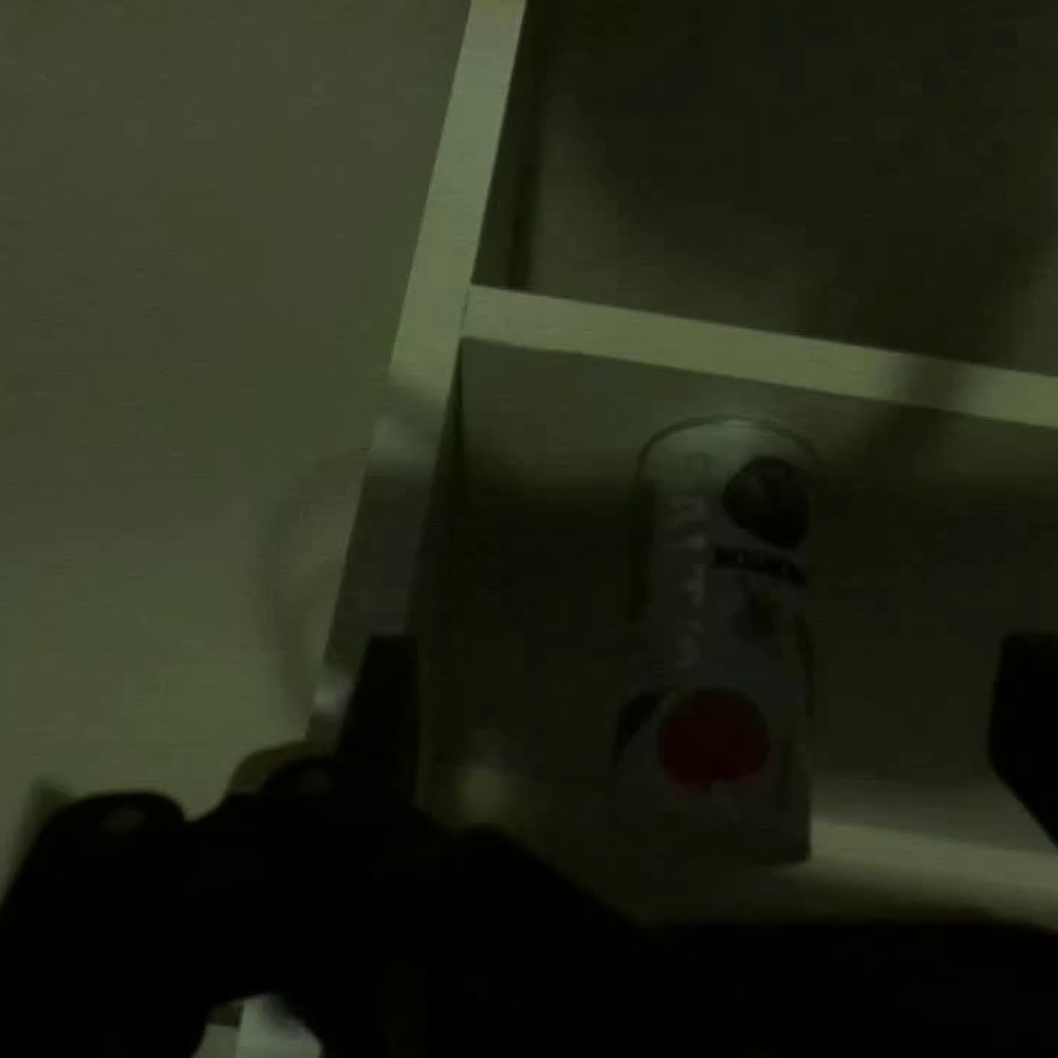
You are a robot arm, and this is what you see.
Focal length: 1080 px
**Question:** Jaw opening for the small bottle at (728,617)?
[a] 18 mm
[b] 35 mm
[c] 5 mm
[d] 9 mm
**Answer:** b

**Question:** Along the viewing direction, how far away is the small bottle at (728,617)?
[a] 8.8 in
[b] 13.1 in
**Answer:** a

